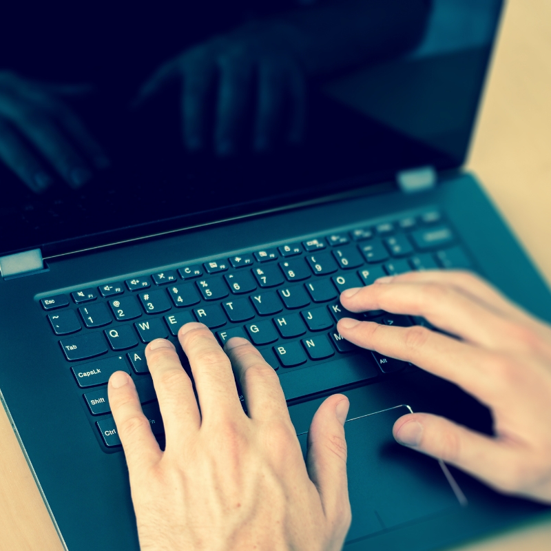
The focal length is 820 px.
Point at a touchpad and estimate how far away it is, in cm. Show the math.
Pixel: (391, 476)
Opposite edges: (345, 423), (425, 516)
Apparent size = sqrt((425 - 345)**2 + (516 - 423)**2) = 123 px
Physical size ~ 7.2 cm
Depth = focal length * physical size / apparent size = 820 * 7.2 / 123 = 48.0 cm
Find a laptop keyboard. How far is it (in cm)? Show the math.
Pixel: (248, 310)
Opposite edges: (64, 356), (467, 260)
Apparent size = sqrt((467 - 64)**2 + (356 - 260)**2) = 414 px
Physical size ~ 26.5 cm
Depth = focal length * physical size / apparent size = 820 * 26.5 / 414 = 52.5 cm
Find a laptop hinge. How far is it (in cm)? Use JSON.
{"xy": [21, 264], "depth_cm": 51.7}
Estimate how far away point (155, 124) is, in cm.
49.1
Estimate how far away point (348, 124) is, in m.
0.560
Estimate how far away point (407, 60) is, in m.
0.565
